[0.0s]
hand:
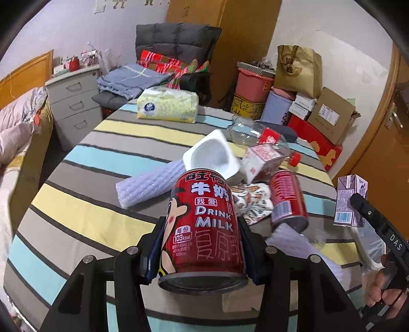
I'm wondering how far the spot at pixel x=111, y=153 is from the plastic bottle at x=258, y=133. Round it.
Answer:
~0.26m
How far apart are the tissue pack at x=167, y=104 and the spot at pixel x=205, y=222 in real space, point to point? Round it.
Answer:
~0.29m
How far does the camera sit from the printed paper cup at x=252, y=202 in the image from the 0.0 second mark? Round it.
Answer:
~0.17m
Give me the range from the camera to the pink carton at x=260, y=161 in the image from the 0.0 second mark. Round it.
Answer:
~0.20m
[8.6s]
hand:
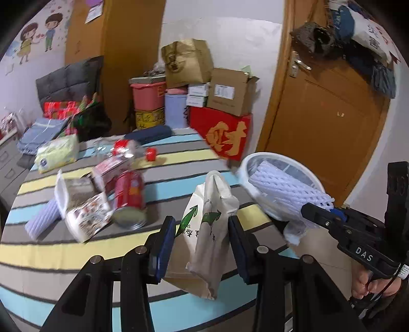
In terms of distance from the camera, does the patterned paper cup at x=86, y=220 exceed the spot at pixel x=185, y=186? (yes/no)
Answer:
no
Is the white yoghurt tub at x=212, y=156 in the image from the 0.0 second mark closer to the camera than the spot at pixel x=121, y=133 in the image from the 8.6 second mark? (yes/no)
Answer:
yes
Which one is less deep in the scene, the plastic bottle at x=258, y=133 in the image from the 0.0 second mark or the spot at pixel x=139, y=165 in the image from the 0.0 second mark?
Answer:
the spot at pixel x=139, y=165 in the image from the 0.0 second mark
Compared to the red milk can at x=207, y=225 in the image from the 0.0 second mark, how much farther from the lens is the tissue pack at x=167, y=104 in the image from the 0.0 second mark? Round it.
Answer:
~0.21m
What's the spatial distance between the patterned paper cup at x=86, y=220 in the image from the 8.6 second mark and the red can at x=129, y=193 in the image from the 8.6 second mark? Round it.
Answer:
~0.08m
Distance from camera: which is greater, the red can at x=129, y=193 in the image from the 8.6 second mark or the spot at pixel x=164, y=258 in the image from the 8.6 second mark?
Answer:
the red can at x=129, y=193 in the image from the 8.6 second mark
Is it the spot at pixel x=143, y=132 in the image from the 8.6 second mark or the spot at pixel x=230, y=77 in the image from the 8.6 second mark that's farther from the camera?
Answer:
the spot at pixel x=230, y=77 in the image from the 8.6 second mark
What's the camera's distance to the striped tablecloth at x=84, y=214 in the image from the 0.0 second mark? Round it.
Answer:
~0.15m
